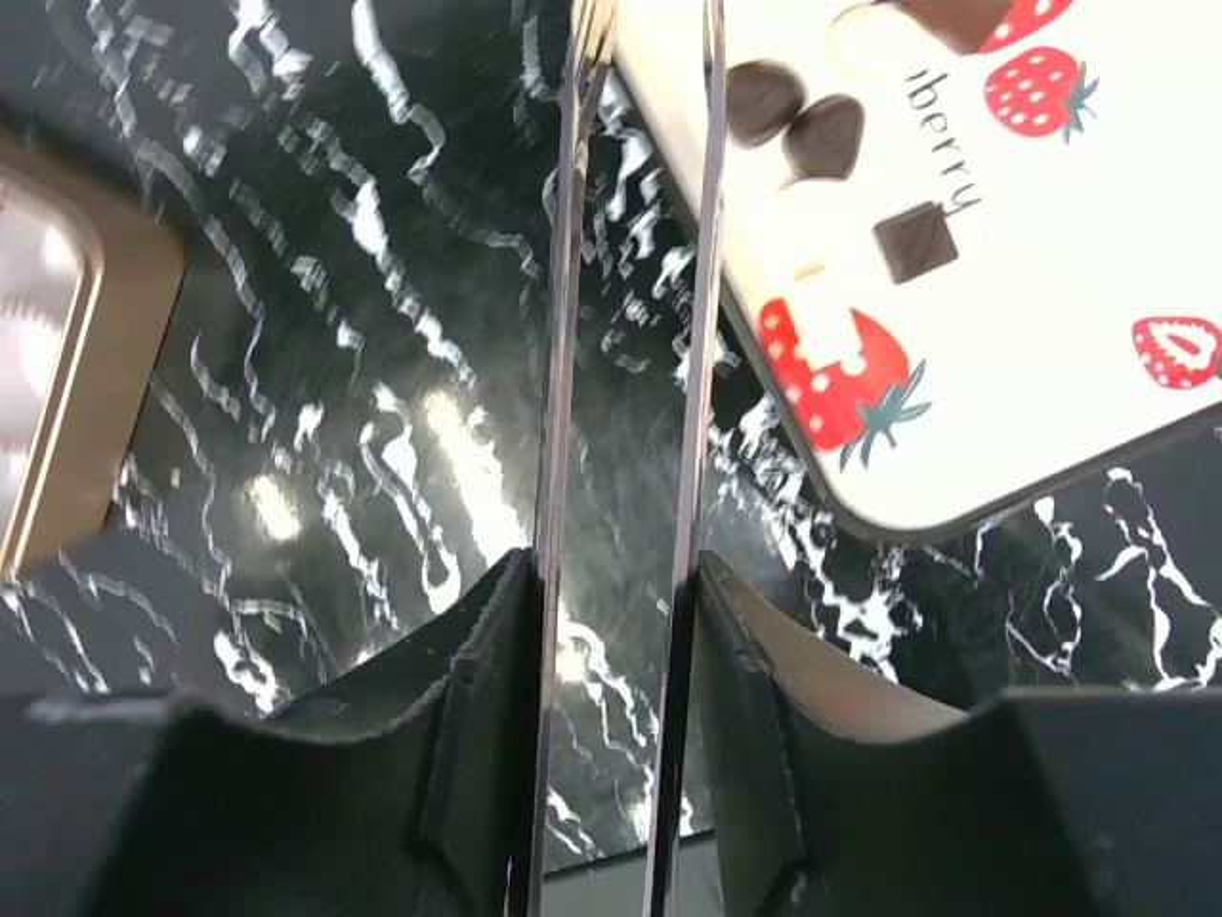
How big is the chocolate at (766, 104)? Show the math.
True size ≈ 3.0 cm
Edges: (726, 104), (802, 104)
Apparent size = 802 - 726 = 76 px
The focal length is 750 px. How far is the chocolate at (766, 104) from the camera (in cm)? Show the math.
Depth = focal length · true size / apparent size = 750 · 3.0 / 76 = 29.6 cm
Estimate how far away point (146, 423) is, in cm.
37.0
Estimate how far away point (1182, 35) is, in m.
0.28
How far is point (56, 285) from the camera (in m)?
0.32
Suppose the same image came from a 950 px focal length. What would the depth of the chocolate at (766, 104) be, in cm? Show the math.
Depth = focal length · true size / apparent size = 950 · 3.0 / 76 = 37.5 cm
